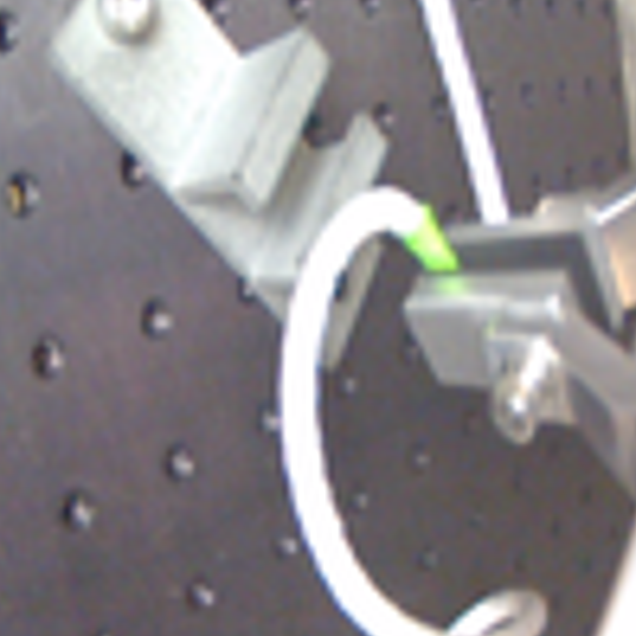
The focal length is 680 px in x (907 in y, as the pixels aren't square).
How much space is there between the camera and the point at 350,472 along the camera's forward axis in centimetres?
17.5

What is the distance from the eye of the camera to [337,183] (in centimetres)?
13.5

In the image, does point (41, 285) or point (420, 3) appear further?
point (420, 3)

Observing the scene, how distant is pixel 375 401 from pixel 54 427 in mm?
87

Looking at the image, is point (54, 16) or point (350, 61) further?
point (350, 61)

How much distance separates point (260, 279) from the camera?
148mm

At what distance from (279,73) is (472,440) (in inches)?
4.64

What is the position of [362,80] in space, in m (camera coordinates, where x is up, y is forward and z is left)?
(0.047, 0.175, -0.012)

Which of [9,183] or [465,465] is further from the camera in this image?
[465,465]

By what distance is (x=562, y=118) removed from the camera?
0.789ft

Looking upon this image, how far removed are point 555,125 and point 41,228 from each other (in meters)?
0.187

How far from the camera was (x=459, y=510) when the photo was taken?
8.09 inches

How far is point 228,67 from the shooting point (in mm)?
145

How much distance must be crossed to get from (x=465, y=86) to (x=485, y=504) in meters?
0.100

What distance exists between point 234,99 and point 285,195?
2.4cm

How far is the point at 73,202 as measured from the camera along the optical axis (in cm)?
12.7

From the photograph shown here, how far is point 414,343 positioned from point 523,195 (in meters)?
0.066

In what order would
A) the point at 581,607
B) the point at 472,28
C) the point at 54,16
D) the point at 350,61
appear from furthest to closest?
the point at 581,607 > the point at 472,28 > the point at 350,61 > the point at 54,16

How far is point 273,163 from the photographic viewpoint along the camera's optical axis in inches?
4.84

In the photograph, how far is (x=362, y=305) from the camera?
177 mm

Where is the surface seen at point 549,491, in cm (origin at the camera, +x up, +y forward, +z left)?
(-4.9, 24.0, -8.7)

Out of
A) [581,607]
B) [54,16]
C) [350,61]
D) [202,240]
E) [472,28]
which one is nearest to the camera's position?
[54,16]

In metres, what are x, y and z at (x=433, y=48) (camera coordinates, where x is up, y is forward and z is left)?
(0.060, 0.193, -0.035)
